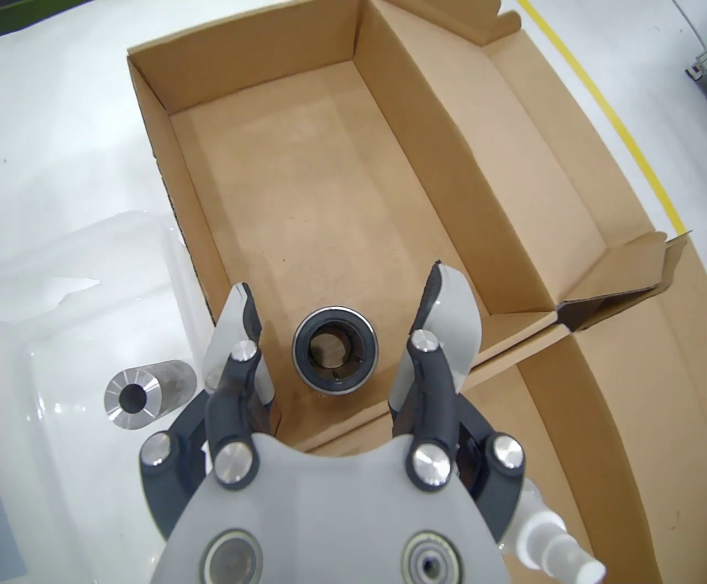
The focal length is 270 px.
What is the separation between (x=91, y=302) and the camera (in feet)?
0.645

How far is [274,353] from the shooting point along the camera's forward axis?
216 millimetres

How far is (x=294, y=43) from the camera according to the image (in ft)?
0.783

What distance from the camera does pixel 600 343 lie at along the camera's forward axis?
6.96 inches

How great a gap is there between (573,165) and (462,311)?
1.106ft

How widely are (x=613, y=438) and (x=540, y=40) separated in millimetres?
1937

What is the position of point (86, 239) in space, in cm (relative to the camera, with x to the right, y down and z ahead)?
(-13.3, -2.1, 13.3)

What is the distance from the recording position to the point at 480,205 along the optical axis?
20.0cm

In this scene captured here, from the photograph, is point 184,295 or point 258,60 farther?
point 258,60

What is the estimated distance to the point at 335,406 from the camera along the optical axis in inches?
6.93

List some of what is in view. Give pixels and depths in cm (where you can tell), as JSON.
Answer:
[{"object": "clear tray", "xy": [67, 310]}, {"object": "bored metal sleeve", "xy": [146, 392], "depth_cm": 16.2}, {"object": "cardboard box", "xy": [287, 182], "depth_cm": 24.5}, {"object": "bearing", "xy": [335, 350], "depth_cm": 21.4}]

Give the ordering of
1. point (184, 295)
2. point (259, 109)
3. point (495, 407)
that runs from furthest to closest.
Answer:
point (259, 109)
point (495, 407)
point (184, 295)

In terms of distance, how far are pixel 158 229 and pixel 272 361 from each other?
0.419 ft

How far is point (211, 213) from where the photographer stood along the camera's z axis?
235mm

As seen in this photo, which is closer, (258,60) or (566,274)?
(566,274)

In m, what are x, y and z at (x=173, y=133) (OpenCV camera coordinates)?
(-0.157, -0.137, 0.240)

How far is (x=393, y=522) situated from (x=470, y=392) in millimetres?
204

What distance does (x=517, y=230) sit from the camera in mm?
181
